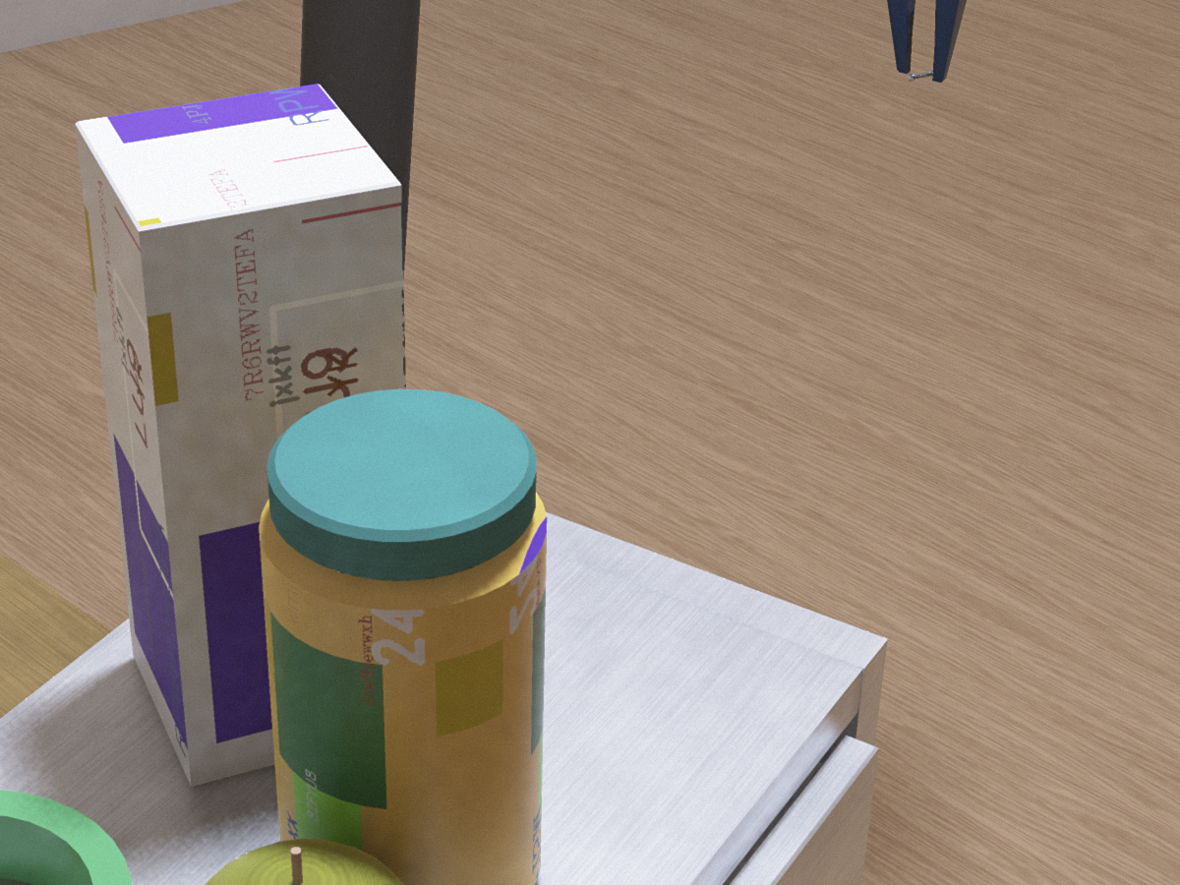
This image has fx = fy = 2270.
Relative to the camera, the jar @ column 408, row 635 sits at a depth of 21.5 inches.
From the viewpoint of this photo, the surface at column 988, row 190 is 166.0 inches away.
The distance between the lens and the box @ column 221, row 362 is 23.3 inches.
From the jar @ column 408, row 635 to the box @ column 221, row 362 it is 3.9 inches.
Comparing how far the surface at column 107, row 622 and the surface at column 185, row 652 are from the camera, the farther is the surface at column 107, row 622.
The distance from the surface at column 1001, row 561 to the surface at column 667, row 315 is 32.3 inches.
